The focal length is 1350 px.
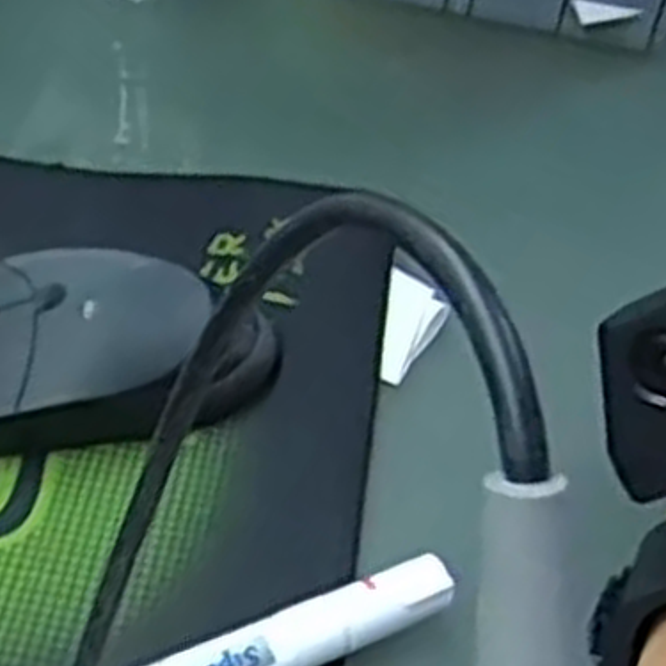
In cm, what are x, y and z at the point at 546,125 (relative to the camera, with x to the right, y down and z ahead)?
(8.7, -8.5, 55.1)

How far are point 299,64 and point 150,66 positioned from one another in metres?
0.067

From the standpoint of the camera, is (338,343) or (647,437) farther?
(338,343)

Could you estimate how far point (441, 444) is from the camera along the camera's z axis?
398mm

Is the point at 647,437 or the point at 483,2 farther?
the point at 483,2

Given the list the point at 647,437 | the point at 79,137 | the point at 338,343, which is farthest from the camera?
the point at 79,137

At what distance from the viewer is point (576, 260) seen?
545 millimetres

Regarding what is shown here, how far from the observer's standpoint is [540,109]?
556 millimetres

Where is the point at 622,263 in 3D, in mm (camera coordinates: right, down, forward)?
(115, -28, 542)

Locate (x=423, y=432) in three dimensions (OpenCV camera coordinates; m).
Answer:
(0.026, 0.029, 0.401)

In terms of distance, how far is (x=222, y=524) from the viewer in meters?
0.366

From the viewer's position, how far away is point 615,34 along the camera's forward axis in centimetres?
55.4

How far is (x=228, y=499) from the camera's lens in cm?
37.3

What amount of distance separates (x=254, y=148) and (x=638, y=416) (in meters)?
0.397

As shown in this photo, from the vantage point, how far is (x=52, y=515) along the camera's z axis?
363 millimetres

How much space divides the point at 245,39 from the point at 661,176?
0.602 ft

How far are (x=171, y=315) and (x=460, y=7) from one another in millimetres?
244

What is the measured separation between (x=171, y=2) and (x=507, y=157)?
15.7cm

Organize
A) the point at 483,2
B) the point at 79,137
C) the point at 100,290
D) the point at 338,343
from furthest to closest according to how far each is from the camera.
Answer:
the point at 79,137, the point at 483,2, the point at 338,343, the point at 100,290

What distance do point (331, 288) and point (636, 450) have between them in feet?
0.696

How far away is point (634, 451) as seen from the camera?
0.220m

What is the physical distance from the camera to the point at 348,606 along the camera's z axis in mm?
336

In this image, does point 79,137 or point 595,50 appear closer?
point 595,50
